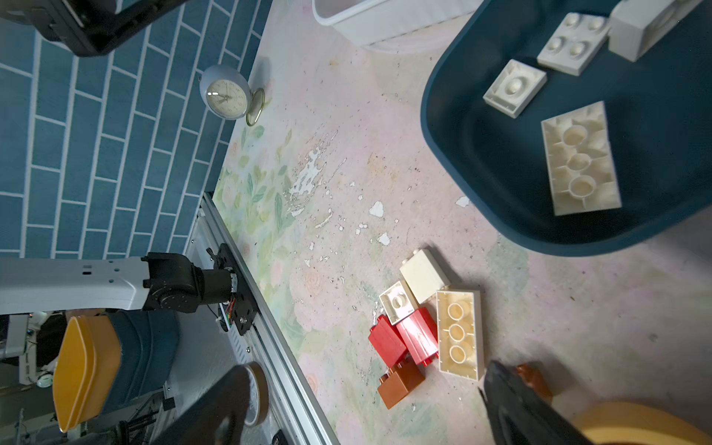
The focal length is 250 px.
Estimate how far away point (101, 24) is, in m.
0.141
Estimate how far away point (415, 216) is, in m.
0.266
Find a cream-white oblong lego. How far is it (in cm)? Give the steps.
Position in the image: (577, 145)
Edge pixels: (571, 111), (588, 211)
Span in pixels = sqrt((588 - 571)^2 + (211 - 111)^2) = 101 px
Actual span ≈ 6.4 cm
Depth = focal length * actual span / span in pixels = 250 * 6.4 / 101 = 15.8 cm
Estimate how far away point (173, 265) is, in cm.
41.5
